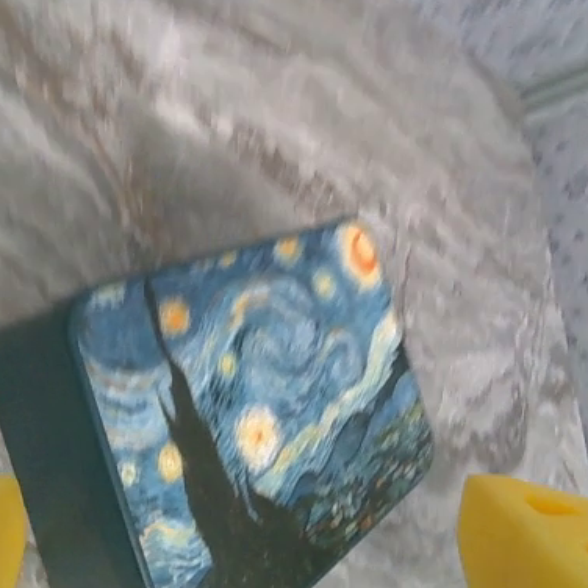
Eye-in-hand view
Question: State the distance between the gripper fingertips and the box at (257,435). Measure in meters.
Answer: 0.132

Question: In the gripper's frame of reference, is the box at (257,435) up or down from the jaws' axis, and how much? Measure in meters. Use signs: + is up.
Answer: -0.075

